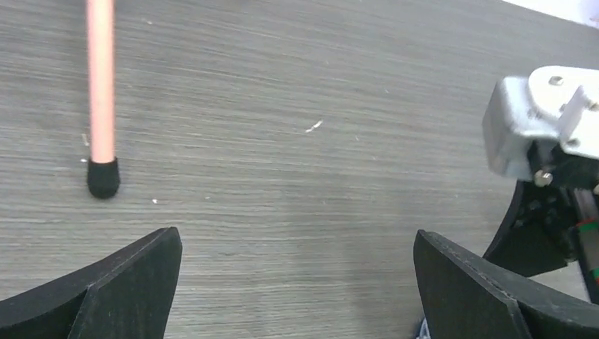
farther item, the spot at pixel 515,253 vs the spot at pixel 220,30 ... The spot at pixel 220,30.
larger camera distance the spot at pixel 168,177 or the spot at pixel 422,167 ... The spot at pixel 422,167.
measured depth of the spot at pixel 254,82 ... 39.9 cm.
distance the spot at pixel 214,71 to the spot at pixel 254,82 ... 3.7 cm.
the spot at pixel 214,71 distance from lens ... 39.0 cm.
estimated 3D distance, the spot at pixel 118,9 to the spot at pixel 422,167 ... 31.4 cm.
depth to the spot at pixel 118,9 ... 39.4 cm.
